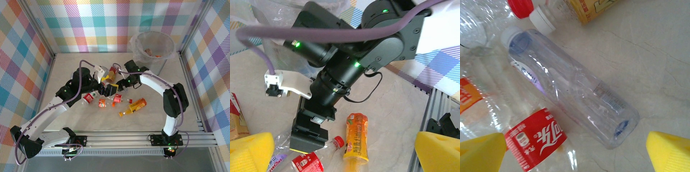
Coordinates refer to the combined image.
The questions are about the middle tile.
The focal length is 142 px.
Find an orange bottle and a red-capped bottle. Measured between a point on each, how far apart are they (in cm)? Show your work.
Orange bottle: at (356, 137), depth ≈ 35.9 cm
Red-capped bottle: at (307, 164), depth ≈ 29.2 cm
Offset in the image plane ≈ 11.4 cm
Depth offset = 35.9 − 29.2 = 6.7 cm
Straight-line distance = √(offset in the image plane² + depth offset²) = √(11.4² + 6.7²) = 13.2 cm
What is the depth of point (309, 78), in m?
0.257
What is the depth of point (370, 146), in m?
0.413
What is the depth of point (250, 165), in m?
0.071
